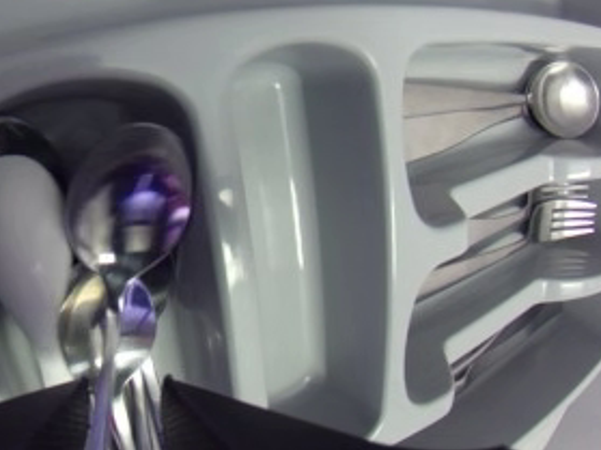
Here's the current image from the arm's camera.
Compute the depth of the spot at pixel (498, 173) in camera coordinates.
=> Approximately 8.0 inches.
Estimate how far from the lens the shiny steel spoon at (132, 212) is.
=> Approximately 3.6 inches.
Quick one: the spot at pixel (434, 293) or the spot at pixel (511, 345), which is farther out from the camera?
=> The spot at pixel (511, 345).
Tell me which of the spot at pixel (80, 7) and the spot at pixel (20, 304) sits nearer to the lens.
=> The spot at pixel (20, 304).
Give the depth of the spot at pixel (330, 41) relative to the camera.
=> Approximately 4.5 inches.
